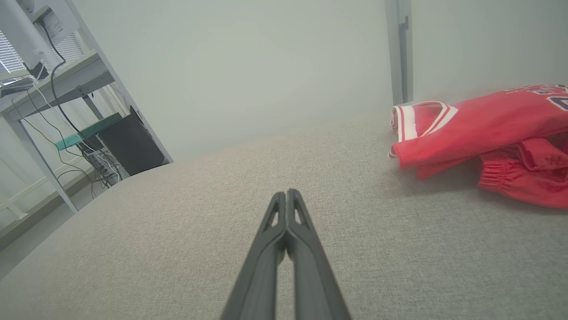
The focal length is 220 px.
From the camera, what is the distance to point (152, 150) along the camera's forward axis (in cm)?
175.5

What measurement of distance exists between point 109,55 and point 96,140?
768mm

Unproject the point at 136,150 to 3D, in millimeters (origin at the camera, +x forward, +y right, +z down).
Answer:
(1572, -1076, -202)

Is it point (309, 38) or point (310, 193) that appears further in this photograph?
point (309, 38)

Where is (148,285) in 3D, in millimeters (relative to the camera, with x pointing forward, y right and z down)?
(272, -171, 135)

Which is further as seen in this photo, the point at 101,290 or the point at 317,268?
the point at 101,290

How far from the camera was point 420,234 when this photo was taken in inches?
7.95

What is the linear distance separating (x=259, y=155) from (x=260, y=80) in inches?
17.17

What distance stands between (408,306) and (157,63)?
980 mm

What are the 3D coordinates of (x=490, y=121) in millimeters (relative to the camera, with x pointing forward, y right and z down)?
(194, 190, -53)

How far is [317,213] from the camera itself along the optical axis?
0.257 meters

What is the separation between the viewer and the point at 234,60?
74.4 centimetres

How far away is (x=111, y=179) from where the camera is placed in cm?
144.2

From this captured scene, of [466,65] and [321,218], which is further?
[466,65]

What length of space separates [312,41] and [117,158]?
1401mm

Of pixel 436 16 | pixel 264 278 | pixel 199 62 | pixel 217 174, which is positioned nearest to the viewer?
pixel 264 278

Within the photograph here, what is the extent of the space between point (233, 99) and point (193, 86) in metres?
0.158

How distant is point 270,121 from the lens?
0.838 meters

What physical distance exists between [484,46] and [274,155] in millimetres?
726

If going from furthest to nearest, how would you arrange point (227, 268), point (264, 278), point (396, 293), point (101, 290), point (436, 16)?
point (436, 16)
point (101, 290)
point (227, 268)
point (396, 293)
point (264, 278)

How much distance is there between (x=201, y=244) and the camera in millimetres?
286

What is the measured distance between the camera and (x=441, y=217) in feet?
0.683

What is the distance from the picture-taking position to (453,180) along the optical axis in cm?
23.6
